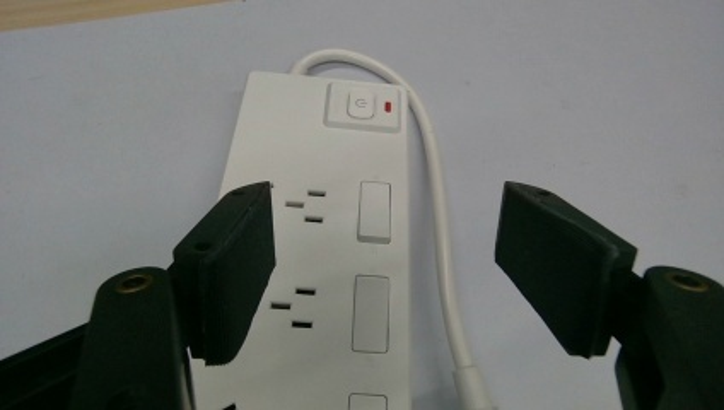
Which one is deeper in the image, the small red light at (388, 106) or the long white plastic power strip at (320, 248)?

small red light

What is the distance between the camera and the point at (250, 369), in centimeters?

13

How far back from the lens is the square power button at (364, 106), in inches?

7

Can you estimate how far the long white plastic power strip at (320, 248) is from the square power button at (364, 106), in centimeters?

8

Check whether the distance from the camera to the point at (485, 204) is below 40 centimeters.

Yes

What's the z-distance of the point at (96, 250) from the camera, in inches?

7

